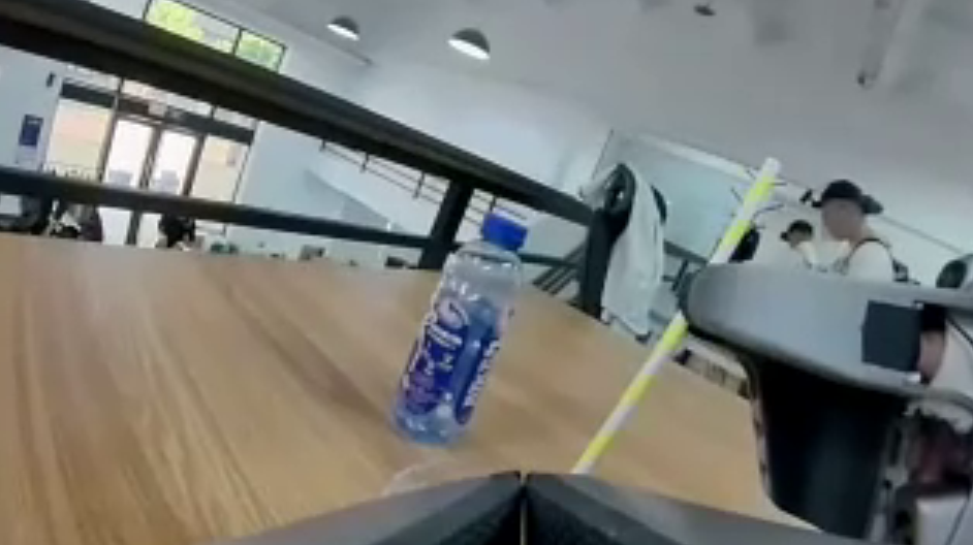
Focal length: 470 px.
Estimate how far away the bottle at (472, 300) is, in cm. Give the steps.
True size ≈ 21.4 cm
Edges: (421, 441), (504, 214)
Apparent size = sqrt((504 - 421)^2 + (441 - 214)^2) = 242 px
Distance from the camera = focal length * true size / apparent size = 470 * 21.4 / 242 = 41.6 cm
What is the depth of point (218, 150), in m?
6.777
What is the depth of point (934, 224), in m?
3.812
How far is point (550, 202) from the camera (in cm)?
141.1
